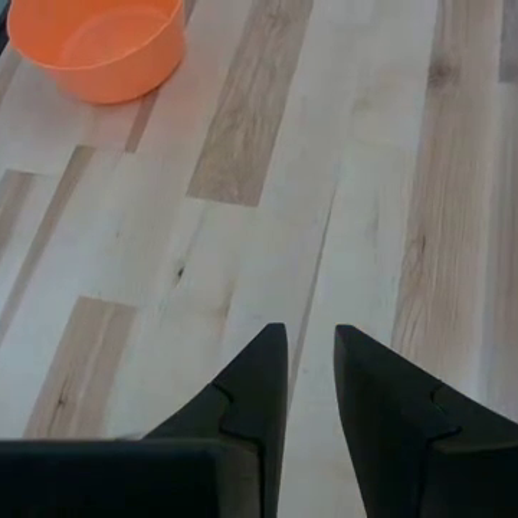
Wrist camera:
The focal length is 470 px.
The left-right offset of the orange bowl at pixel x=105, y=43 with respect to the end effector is 130 millimeters left.
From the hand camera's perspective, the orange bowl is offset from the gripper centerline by 88 millimeters up.
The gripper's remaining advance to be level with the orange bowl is 288 millimeters.
